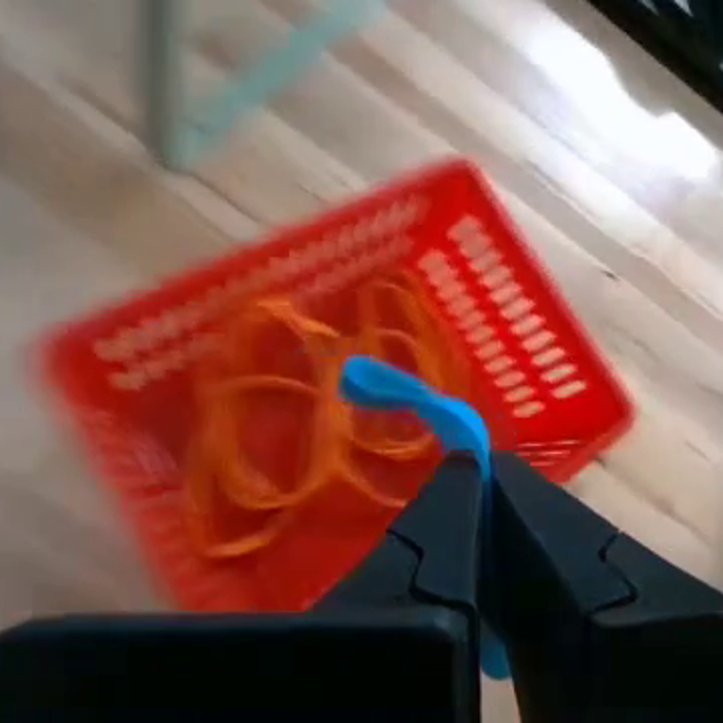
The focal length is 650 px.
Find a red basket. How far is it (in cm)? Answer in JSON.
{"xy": [549, 352], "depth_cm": 23.9}
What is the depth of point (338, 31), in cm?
29.8
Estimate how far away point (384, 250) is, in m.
0.246
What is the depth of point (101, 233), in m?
0.236
